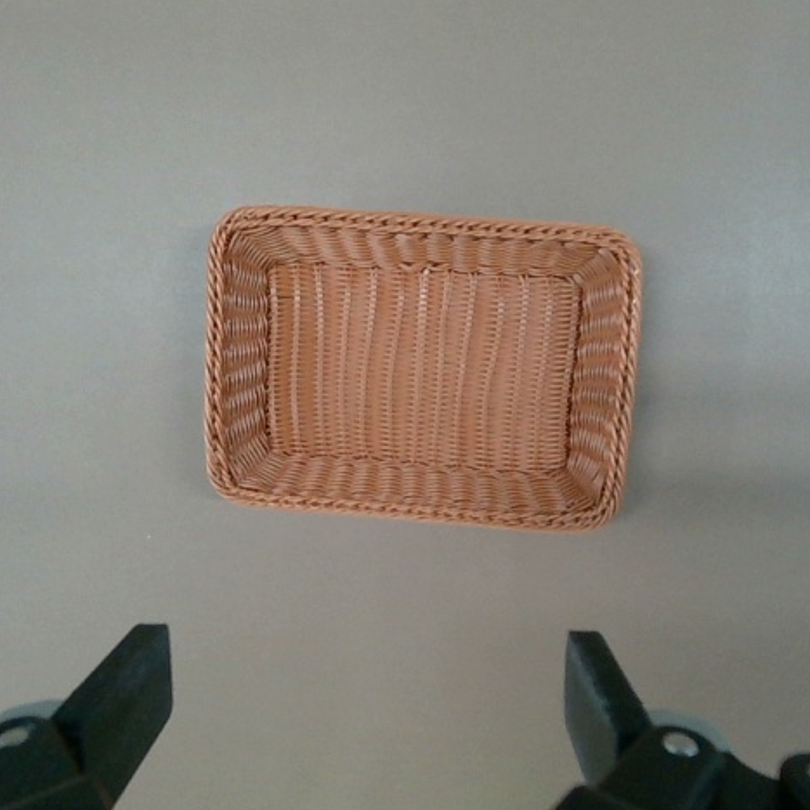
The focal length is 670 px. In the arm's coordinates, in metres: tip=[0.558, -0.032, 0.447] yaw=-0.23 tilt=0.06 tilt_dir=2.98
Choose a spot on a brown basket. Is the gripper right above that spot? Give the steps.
Brown basket: at (219, 370)
Going straight down, the gripper lands at: (428, 436)
Error right in the image: about -0.170 m
Error up in the image: about 0.065 m
Image right, in the arm's axes = (cos(yaw), sin(yaw)) = (cos(-0.23), sin(-0.23)) = (0.974, -0.228)
Image up, in the arm's axes = (-sin(yaw), cos(yaw)) = (0.228, 0.974)
Move = error right * image right + error up * image up = -0.170 * (0.974, -0.228) + 0.065 * (0.228, 0.974) = (-0.151, 0.102) m
Target = tip + move = (0.558, -0.032) + (-0.151, 0.102) = (0.407, 0.070) m
Length of the move = sqrt((-0.151)^2 + 0.102^2) = 0.182 m
Lined up (within 0.02 m)? 0.182 >= 0.02, so no
